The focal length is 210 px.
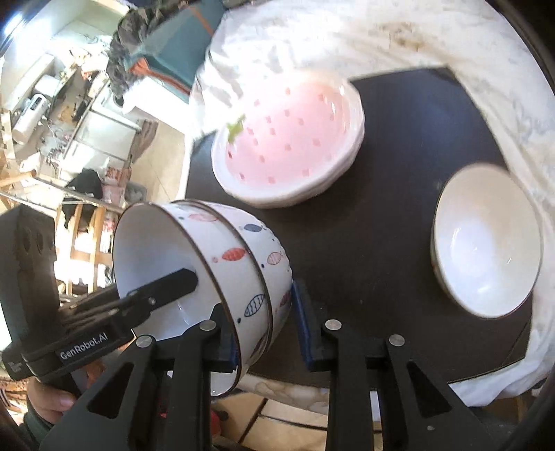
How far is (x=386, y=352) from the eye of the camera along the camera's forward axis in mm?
59

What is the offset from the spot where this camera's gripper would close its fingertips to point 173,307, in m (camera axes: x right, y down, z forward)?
(-0.074, 0.022, 0.016)

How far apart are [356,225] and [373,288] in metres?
0.066

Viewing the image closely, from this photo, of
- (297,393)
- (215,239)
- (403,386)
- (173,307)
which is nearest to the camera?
(403,386)

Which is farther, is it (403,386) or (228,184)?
(228,184)

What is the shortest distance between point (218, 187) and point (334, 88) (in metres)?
0.223

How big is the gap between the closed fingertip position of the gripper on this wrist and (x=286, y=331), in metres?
0.115

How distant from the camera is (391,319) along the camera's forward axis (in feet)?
0.539

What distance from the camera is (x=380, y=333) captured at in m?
0.166

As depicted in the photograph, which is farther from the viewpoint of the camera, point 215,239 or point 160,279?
point 160,279

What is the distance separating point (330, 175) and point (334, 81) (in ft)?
0.447

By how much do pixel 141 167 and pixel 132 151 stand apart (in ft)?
2.087

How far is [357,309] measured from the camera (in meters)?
0.184

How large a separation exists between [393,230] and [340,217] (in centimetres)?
5.8

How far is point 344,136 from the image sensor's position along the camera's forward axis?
0.196 meters

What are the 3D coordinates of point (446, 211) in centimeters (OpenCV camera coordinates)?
(12.5, -1.3, 11.1)

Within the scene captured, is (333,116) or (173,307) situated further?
(333,116)

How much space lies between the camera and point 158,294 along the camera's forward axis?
11.8 centimetres

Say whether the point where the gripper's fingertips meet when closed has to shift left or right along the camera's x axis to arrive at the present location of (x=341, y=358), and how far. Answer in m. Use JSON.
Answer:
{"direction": "right", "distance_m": 0.023}

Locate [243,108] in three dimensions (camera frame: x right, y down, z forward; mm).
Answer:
(-38, -184, 281)

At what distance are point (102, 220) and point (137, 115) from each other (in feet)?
2.988

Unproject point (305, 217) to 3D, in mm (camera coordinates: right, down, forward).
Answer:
(41, -15, 237)

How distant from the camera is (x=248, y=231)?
0.333 ft

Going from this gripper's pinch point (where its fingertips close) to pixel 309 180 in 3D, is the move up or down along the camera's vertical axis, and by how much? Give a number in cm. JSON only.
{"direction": "up", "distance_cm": 8.4}

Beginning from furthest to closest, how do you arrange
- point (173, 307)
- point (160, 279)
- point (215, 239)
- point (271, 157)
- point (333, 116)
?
1. point (271, 157)
2. point (333, 116)
3. point (173, 307)
4. point (160, 279)
5. point (215, 239)

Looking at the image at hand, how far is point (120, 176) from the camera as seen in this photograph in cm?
186.6

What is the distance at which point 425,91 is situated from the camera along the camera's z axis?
0.587 ft
